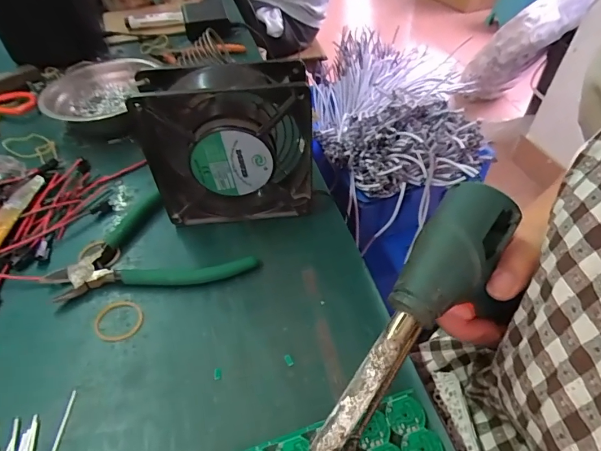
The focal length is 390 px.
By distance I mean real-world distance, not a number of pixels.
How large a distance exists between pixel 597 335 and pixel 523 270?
7.0cm

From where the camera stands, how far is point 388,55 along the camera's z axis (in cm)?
121.0

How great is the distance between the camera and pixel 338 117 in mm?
1185

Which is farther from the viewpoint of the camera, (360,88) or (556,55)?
(556,55)

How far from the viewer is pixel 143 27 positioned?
613 millimetres

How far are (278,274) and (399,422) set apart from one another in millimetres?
131

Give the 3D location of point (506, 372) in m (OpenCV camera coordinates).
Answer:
(0.111, 0.079, 0.212)

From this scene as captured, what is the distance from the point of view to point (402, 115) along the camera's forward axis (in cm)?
79.1

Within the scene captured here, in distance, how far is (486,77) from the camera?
1956 millimetres

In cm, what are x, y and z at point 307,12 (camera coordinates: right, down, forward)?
(2.1, -64.1, 118.4)

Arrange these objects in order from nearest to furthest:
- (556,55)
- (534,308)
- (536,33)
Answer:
(534,308) → (536,33) → (556,55)

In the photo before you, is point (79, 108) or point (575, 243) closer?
point (575, 243)

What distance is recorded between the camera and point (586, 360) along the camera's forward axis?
165mm

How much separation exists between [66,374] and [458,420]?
26.3 centimetres

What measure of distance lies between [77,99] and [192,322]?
34.1 centimetres

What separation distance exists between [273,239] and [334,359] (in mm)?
111

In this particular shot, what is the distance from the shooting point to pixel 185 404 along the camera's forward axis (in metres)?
0.233

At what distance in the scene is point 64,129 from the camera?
0.438 meters

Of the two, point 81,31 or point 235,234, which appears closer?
point 235,234

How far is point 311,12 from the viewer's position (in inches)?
46.93

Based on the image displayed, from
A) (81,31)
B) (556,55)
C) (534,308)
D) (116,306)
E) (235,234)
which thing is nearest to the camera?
(534,308)

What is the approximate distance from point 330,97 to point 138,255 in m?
0.971

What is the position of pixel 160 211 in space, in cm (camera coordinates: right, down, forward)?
(-12.1, -1.2, 34.2)
